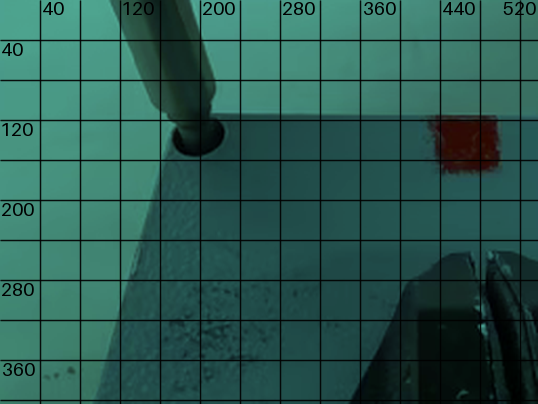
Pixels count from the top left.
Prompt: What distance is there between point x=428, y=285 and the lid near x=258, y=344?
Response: Around 0.9 in, point to point.

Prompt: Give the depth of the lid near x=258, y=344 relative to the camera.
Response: 4.0 in from the camera.

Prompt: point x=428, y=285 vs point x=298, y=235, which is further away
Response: Point x=298, y=235 is further.

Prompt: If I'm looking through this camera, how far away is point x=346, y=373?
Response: Roughly 3.8 in.

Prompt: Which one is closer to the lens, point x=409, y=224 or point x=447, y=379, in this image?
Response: I'd say point x=447, y=379.

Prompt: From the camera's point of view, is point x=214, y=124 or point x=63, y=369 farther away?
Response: Probably point x=63, y=369.

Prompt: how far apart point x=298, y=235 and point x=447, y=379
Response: That's roughly 1.7 in.

